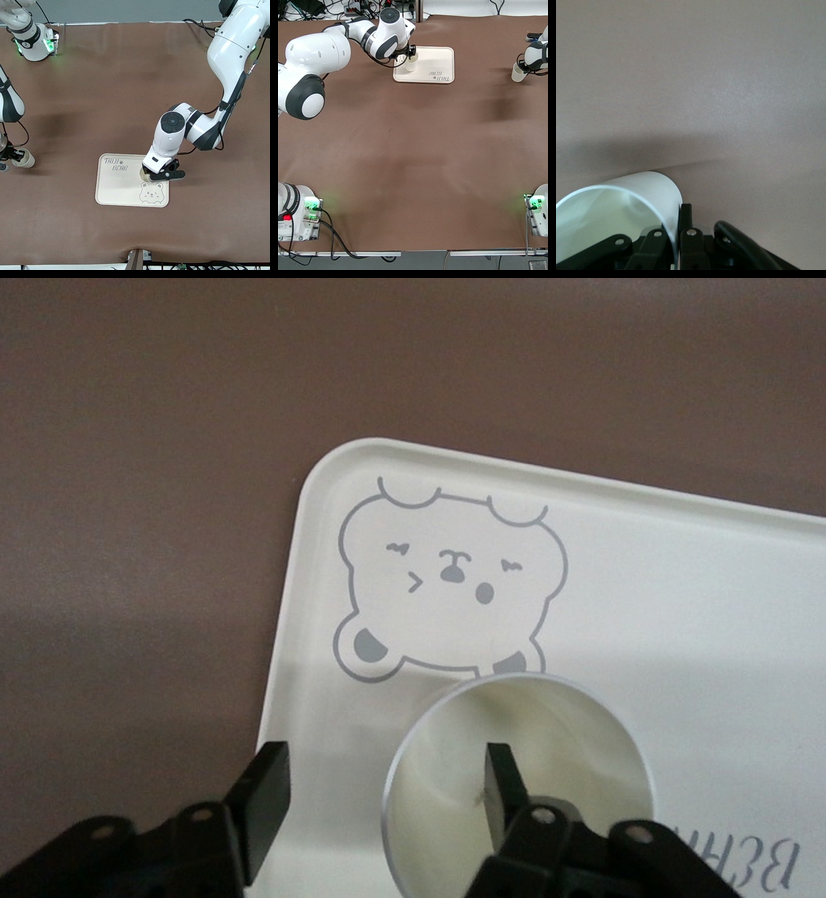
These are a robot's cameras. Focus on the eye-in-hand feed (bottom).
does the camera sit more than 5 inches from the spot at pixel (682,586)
Yes.
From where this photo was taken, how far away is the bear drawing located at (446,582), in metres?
0.223
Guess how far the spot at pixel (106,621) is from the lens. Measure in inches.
8.3
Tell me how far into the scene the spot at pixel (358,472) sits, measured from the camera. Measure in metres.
0.223
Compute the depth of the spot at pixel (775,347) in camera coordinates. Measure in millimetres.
250
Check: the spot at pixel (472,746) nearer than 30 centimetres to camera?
Yes.
